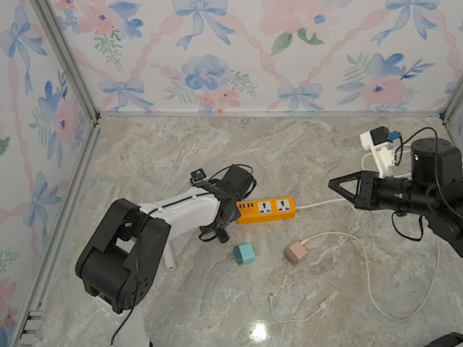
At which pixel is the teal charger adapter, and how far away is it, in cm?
(244, 253), 90.6 cm
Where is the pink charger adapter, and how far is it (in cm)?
(293, 253), 90.3 cm
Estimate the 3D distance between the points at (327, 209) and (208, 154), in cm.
38.8
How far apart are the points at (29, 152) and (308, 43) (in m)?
0.792
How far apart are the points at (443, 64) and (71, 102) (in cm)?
114.4
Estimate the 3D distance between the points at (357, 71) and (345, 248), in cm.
53.9
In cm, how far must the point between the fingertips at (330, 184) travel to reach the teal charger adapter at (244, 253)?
31.2
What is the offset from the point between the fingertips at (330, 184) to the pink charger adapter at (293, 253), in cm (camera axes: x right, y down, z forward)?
-4.9, 18.4, 18.3
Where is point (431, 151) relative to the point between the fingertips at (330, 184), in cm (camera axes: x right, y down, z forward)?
11.4, -6.5, -16.6
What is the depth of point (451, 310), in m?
0.846
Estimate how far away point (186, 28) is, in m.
1.027
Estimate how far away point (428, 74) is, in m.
1.145
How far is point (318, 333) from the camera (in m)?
0.820
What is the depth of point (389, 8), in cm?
98.4
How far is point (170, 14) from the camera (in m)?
0.994
